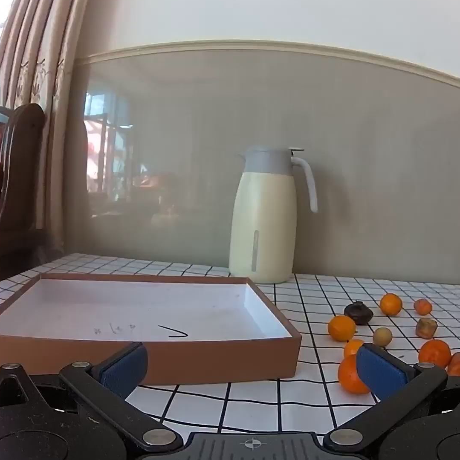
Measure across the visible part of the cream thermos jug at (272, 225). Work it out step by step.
True size ≈ 26.9 cm
Edge pixels: (264, 282), (285, 148)
Size in pixels = sqrt((285 - 264)^2 + (282 - 148)^2) = 136 px
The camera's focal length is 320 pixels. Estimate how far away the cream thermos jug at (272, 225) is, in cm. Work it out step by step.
Distance = focal length * true size / size in pixels = 320 * 26.9 / 136 = 63.3 cm
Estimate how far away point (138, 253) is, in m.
0.783
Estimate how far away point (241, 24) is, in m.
0.655
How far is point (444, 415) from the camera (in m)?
0.061
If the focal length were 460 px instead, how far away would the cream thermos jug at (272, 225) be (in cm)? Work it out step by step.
Distance = focal length * true size / size in pixels = 460 * 26.9 / 136 = 91.0 cm
